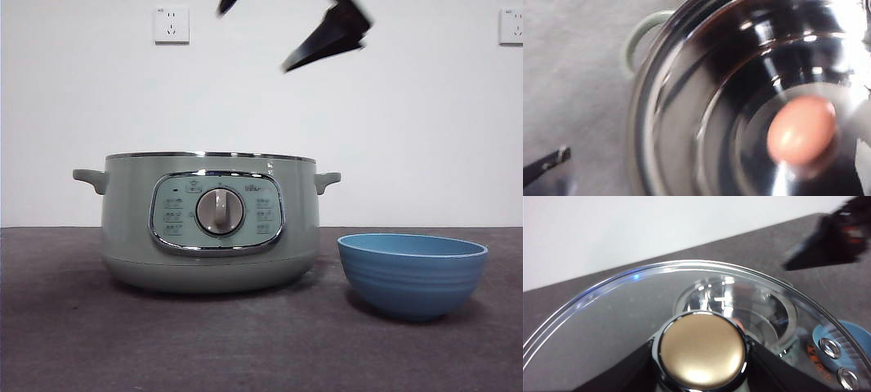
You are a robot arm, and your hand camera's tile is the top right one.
**Question:** Find the true width of the brown egg @ (803, 128). No need to be exact.
**Answer:** The width across the brown egg @ (803, 128) works out to 5 cm.

**Question:** Give the depth of the brown egg @ (803, 128) relative to the camera. No need to be exact.
**Answer:** From the lens, the brown egg @ (803, 128) is about 30 cm away.

**Question:** From where this photo was taken, how far away is the steamer @ (695, 26)? No need to be exact.
**Answer:** From the lens, the steamer @ (695, 26) is about 32 cm away.

